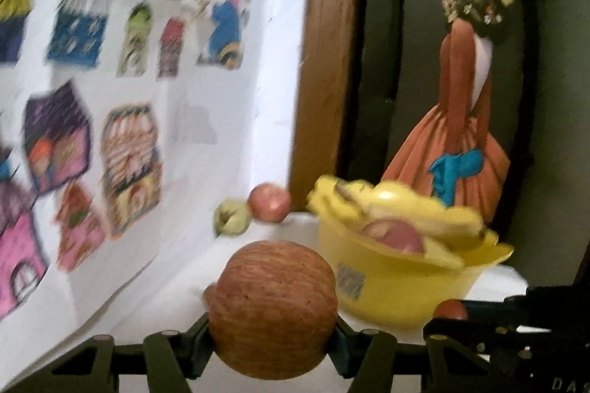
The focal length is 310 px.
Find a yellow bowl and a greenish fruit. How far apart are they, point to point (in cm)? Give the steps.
Yellow bowl: at (389, 288), depth ≈ 24.2 cm
Greenish fruit: at (233, 218), depth ≈ 41.9 cm
Difference across the image ≈ 16.4 cm
Depth difference = 41.9 - 24.2 = 17.7 cm
Total distance = √(difference across the image² + depth difference²) = √(16.4² + 17.7²) = 24.1 cm
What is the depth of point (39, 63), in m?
0.119
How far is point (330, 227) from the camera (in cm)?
26.1
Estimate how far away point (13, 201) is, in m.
0.132
